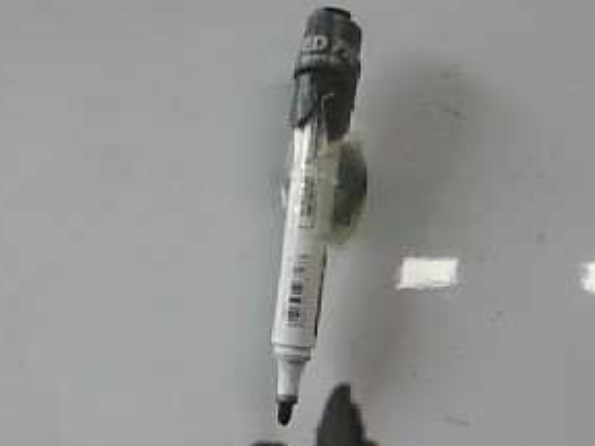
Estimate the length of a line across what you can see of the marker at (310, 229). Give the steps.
Real size ≈ 12.8 cm
Edge pixels: (293, 408), (333, 8)
Apparent size = √((333 − 293)² + (408 − 8)²) = 402 px
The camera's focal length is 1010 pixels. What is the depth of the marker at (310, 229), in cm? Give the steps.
Distance from the camera = focal length × real size ÷ apparent size = 1010 × 12.8 ÷ 402 = 32.2 cm
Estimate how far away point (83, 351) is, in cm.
34.7
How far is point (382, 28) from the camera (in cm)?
35.6
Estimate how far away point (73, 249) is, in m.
0.350
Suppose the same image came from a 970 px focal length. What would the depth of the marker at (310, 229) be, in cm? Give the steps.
Distance from the camera = focal length × real size ÷ apparent size = 970 × 12.8 ÷ 402 = 30.9 cm
